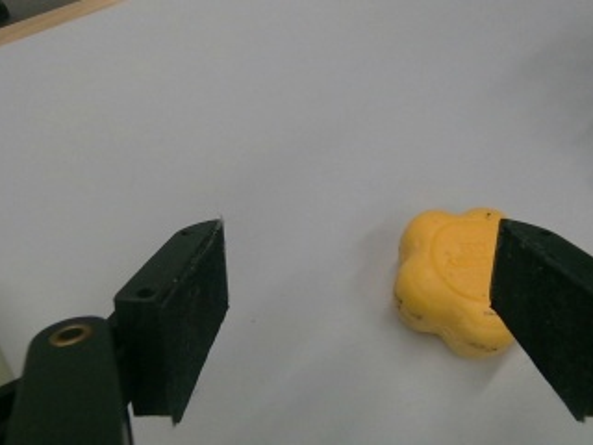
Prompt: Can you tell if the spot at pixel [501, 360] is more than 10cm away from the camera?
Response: Yes.

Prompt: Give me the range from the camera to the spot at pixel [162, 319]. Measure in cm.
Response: 6.8cm.

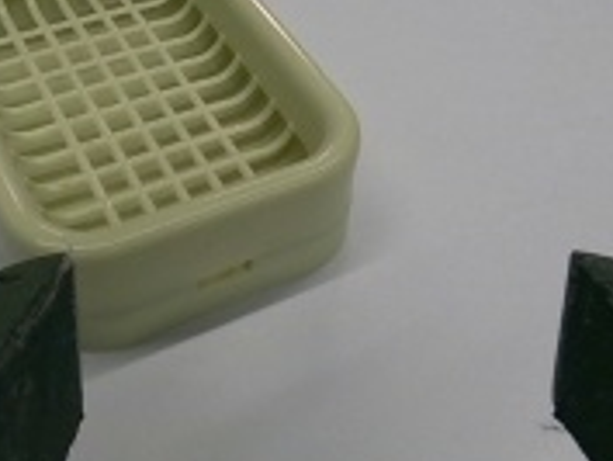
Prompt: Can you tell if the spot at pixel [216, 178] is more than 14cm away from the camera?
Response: Yes.

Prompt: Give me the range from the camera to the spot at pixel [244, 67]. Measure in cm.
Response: 20.3cm.

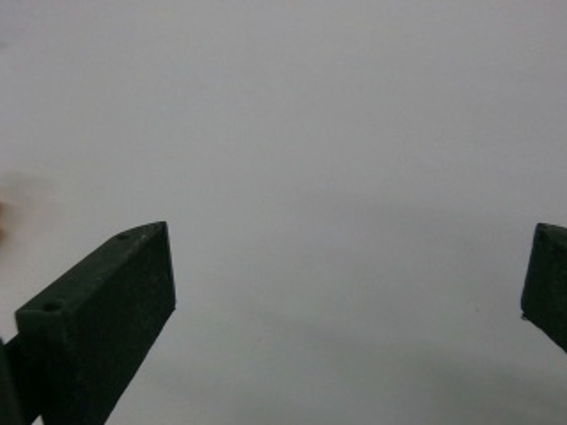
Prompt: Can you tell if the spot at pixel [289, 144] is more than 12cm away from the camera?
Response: Yes.

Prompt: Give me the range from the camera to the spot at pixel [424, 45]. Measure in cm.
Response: 25.6cm.

